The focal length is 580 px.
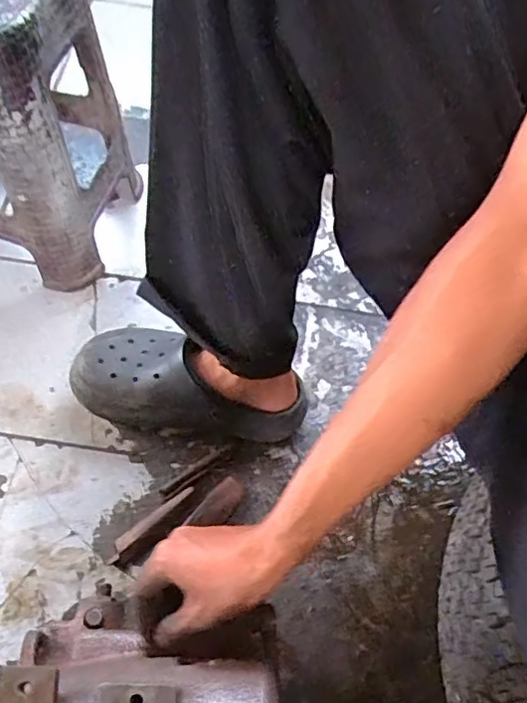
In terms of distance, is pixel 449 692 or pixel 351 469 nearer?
pixel 351 469

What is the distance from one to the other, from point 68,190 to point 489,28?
45.6 centimetres

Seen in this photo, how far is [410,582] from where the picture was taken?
60.7 cm

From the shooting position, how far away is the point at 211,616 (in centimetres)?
37.4

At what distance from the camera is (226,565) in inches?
15.00

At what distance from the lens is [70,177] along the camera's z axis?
2.293 ft

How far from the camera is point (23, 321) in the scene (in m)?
0.751

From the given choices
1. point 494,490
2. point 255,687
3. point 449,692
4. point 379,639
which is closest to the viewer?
point 255,687

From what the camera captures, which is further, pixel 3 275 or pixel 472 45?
pixel 3 275

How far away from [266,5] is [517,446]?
317 mm

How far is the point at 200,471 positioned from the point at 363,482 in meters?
0.309

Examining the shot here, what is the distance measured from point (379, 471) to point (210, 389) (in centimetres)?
29.0

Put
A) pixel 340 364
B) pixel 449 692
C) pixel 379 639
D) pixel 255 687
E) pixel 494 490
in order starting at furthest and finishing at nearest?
pixel 340 364 > pixel 379 639 > pixel 449 692 > pixel 494 490 > pixel 255 687

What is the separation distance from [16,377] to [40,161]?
0.799ft

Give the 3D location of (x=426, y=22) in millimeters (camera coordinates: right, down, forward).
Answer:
(105, -207, 434)

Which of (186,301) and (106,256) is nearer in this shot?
(186,301)

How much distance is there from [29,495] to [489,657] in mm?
496

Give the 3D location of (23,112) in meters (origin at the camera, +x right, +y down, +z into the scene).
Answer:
(-0.236, -0.221, 0.606)

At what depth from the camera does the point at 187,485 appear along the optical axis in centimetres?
63.5

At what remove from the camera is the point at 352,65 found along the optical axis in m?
0.433

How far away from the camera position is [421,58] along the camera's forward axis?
1.447ft

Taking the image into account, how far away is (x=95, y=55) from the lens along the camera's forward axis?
0.706 metres

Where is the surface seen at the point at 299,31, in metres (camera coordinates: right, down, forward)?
(0.021, -0.193, 0.411)
